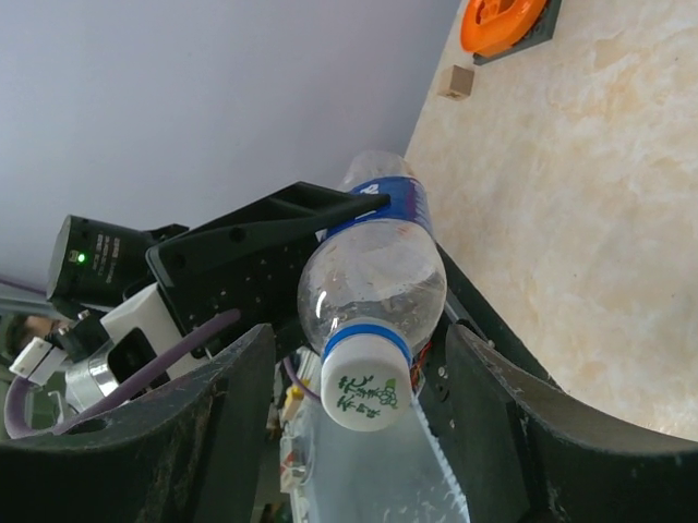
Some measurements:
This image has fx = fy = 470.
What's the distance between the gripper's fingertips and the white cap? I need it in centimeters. Approximately 2.2 centimetres.
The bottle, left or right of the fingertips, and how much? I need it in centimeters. Probably 0.3 centimetres right.
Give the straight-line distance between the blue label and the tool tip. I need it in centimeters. About 11.5 centimetres from the blue label.
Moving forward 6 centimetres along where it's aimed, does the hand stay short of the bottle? no
